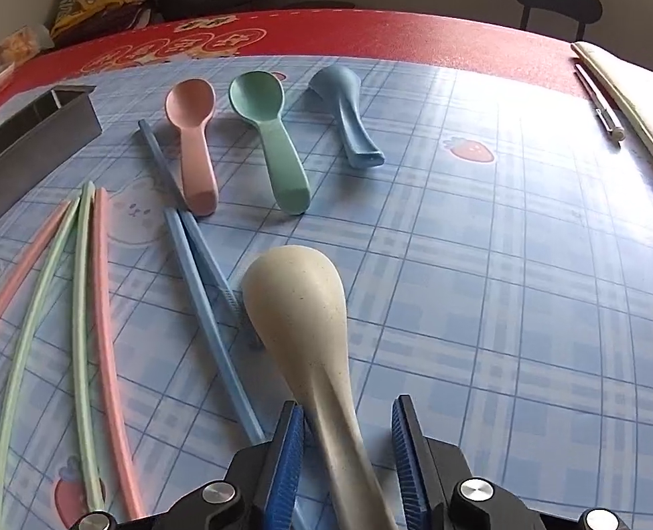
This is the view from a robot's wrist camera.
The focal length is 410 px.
What's the depth to the surface at <315, 1> (m)?
Answer:
1.075
is the surface at <305, 138> nearer to camera compared to the surface at <180, 80>
Answer:
yes
I want to know how far the surface at <315, 1> is from the surface at <305, 138>. (Unit: m)
Answer:
1.109
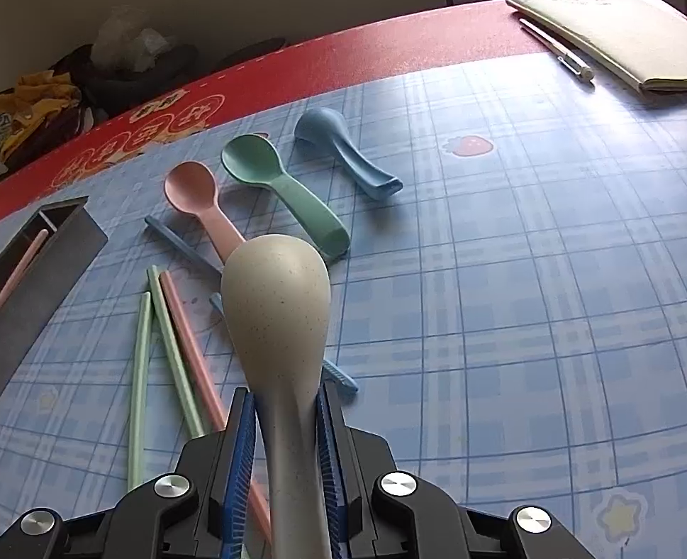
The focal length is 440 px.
What's the depth to the surface at <481, 214> (m)?
Answer:
0.206
is the surface at <183, 189> nearer to camera compared to the surface at <189, 48>
Answer:
yes
I want to know how far the surface at <424, 338> is from the surface at <189, 48>. (Unit: m)
Answer:
1.218
